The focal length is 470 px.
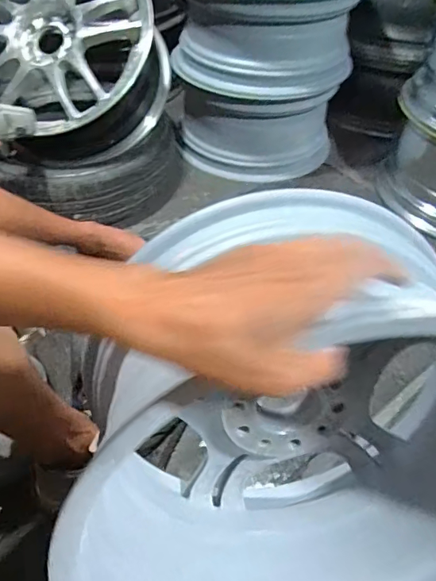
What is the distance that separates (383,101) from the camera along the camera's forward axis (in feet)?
4.730

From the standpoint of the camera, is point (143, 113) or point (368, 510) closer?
point (368, 510)

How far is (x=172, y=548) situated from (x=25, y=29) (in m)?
1.047

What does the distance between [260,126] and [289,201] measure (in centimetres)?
77.7

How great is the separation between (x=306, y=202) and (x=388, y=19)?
3.126ft

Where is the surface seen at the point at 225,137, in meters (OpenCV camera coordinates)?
(0.021, -0.401, 1.205)

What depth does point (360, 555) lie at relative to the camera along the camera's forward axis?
1.860 ft

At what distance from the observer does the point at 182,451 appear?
0.727 m

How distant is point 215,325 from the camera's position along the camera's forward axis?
0.230m

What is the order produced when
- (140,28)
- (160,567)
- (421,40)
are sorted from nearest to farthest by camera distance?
(160,567) → (140,28) → (421,40)

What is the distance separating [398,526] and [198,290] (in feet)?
1.594

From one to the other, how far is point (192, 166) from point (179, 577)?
98.4cm

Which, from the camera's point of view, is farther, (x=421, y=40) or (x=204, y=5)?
(x=421, y=40)

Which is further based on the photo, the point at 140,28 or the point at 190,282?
the point at 140,28

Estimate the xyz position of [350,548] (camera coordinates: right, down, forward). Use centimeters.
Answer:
(15.6, 30.4, 57.6)

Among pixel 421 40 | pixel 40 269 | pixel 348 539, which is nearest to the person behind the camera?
pixel 40 269

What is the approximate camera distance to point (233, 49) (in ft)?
3.558

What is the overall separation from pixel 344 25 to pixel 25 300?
3.481 ft

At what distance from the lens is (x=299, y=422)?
0.553 m

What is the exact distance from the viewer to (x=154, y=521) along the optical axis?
52.7cm

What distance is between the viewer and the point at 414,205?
118.1 cm

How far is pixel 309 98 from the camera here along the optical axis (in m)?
1.131

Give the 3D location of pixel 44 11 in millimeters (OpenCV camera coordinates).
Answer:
(-392, -630, 1007)
